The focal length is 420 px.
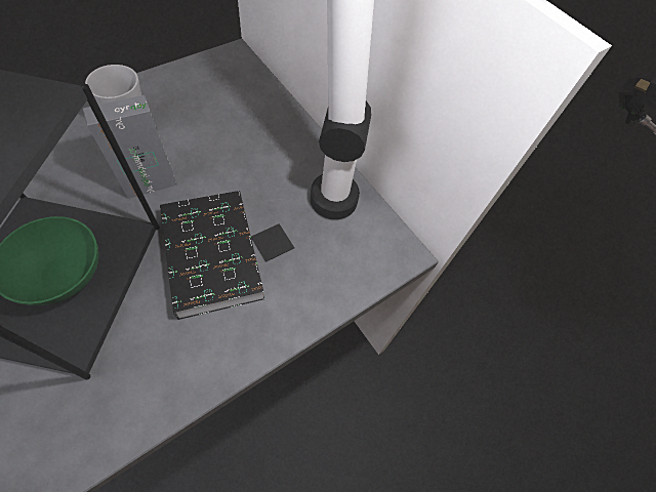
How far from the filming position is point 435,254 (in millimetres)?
755

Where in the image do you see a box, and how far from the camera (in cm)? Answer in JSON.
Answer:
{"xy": [133, 145], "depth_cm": 66.1}

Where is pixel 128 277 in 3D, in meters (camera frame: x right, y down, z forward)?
(-0.319, 0.050, 0.666)

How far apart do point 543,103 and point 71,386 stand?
707 mm

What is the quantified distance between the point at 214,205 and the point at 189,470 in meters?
0.766

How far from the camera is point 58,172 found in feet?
2.525

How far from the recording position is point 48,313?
62.8cm

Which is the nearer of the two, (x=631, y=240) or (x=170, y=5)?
(x=631, y=240)

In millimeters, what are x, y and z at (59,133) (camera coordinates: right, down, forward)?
(-286, -120, 445)

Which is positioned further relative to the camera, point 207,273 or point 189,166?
point 189,166

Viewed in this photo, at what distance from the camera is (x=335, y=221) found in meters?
0.769

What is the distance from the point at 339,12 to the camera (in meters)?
0.453

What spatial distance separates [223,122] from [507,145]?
1.899 feet

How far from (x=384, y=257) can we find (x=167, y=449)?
823mm

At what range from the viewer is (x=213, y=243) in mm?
688

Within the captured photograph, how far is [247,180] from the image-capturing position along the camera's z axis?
0.797 m

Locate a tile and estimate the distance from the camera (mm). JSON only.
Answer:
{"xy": [272, 242], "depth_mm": 732}

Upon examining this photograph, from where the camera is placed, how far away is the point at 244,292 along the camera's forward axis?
65.0 cm

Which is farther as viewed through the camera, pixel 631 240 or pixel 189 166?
pixel 631 240

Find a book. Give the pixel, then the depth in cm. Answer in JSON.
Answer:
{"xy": [209, 254], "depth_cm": 67.7}

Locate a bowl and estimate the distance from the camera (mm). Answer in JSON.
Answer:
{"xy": [47, 260], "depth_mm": 663}
